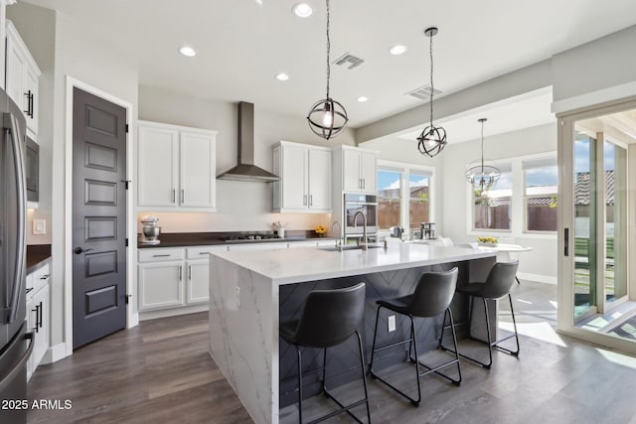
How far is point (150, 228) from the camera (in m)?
4.039
